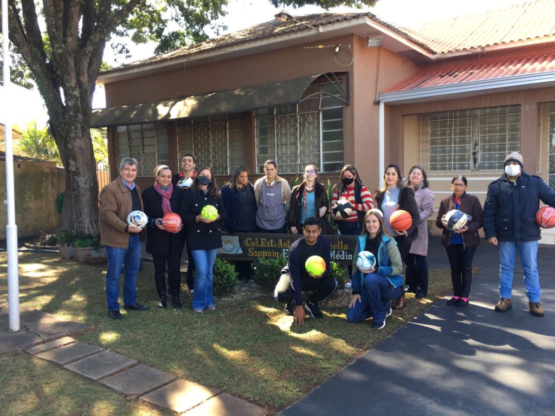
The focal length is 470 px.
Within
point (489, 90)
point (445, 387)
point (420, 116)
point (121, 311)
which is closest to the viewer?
point (445, 387)

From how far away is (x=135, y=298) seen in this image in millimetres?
5844

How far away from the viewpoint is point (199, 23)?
14.0 m

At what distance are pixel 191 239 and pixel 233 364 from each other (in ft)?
6.07

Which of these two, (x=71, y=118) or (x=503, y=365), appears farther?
(x=71, y=118)

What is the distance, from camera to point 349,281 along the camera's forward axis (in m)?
6.70

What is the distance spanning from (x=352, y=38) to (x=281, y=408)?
812 centimetres

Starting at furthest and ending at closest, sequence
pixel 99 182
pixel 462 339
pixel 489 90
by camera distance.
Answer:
pixel 99 182 > pixel 489 90 > pixel 462 339

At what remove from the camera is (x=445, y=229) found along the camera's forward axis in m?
5.73

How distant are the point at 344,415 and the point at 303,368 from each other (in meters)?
0.81

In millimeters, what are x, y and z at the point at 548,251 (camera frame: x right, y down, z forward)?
(4966, 790, 8633)

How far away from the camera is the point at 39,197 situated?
44.8 ft

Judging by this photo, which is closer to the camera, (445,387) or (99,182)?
(445,387)

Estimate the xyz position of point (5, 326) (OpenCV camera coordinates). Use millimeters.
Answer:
(-2998, 1312, 5191)

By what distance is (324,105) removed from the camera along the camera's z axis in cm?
1041

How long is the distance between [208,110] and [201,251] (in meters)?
5.85

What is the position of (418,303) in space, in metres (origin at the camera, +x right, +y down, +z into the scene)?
(1.74, 1.18, 5.83)

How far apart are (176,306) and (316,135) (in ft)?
19.7

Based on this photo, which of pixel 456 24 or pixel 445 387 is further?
pixel 456 24

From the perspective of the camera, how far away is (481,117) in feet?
36.4

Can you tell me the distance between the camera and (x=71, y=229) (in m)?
10.0

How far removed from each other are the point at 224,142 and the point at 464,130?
602 cm

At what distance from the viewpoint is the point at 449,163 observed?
1155 centimetres
